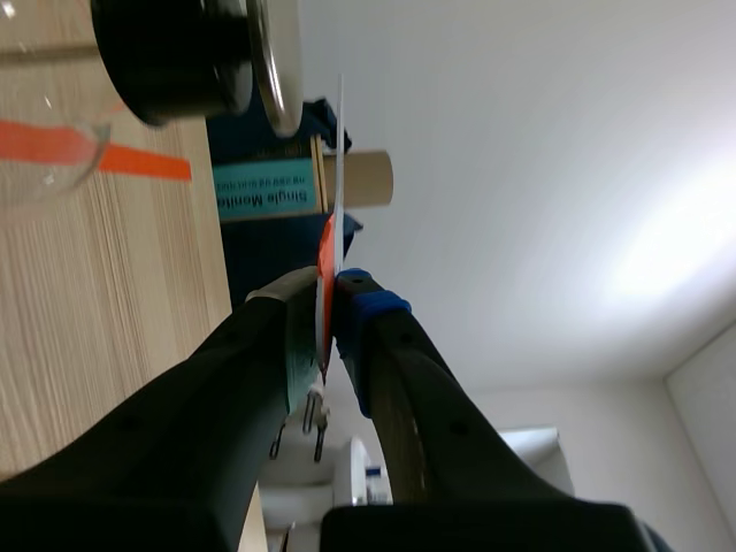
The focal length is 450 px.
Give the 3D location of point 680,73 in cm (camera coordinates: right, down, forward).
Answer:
(71.4, -46.9, 103.8)

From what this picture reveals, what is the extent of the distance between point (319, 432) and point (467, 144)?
188.3 cm

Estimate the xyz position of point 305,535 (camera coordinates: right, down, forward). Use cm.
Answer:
(-34.5, 129.5, 220.1)

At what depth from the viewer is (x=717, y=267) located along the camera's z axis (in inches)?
63.62

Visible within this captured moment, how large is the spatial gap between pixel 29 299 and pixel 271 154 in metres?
0.369

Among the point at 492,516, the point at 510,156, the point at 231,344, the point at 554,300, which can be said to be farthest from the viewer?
the point at 554,300

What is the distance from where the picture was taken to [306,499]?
7.290ft

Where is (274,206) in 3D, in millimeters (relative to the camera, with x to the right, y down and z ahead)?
(-126, -83, 561)

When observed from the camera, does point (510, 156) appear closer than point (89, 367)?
No

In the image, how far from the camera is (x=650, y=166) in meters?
1.244

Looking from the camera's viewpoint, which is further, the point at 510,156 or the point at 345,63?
the point at 510,156

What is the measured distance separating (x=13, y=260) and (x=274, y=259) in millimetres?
344

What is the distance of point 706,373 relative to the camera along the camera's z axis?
7.008 feet

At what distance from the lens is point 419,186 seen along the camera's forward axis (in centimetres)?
128.3

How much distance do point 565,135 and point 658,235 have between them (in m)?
0.588

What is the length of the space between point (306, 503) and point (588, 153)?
1995mm

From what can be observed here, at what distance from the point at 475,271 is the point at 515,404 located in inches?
47.95

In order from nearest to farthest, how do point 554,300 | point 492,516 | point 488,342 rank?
point 492,516, point 554,300, point 488,342

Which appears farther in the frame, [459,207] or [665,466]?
[665,466]

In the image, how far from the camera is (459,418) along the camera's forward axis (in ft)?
0.225

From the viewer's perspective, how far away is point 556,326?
1930 mm

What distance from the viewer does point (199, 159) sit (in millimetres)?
452

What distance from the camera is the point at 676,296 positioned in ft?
5.791
